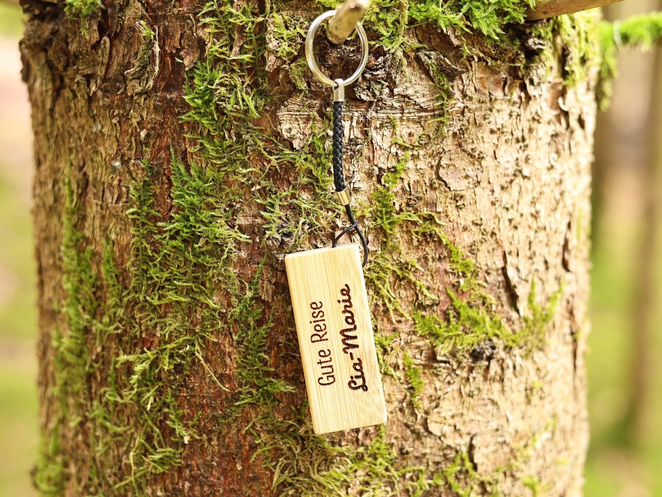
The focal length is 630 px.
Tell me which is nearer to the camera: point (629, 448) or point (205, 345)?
point (205, 345)

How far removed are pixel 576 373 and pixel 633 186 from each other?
36.9 ft

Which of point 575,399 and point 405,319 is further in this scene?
point 575,399

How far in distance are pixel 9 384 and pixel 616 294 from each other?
20.0ft

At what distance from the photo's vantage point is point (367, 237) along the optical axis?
994 mm

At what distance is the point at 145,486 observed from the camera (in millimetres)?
1078

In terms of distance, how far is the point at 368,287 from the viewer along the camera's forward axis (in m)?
1.01

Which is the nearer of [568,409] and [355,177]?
[355,177]

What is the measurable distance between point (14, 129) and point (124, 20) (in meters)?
8.84

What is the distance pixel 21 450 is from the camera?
424 cm

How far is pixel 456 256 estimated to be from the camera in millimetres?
1032

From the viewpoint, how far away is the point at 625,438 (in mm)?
5032

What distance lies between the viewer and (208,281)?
3.25 ft

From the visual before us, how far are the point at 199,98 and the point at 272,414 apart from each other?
498mm

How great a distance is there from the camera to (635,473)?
487 cm

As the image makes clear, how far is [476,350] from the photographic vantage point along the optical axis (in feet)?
3.50

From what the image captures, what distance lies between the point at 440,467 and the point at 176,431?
1.45 ft

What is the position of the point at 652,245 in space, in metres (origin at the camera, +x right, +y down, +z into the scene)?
(2.35, -0.02, 4.54)

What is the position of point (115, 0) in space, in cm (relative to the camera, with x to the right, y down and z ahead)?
(-33, -39, 99)

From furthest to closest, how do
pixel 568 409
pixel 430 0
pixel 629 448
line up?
1. pixel 629 448
2. pixel 568 409
3. pixel 430 0

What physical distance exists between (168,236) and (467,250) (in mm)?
480

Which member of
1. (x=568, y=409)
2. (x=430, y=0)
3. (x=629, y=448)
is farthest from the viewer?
(x=629, y=448)

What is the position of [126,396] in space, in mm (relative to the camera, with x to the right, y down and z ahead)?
(-341, 247, 1074)
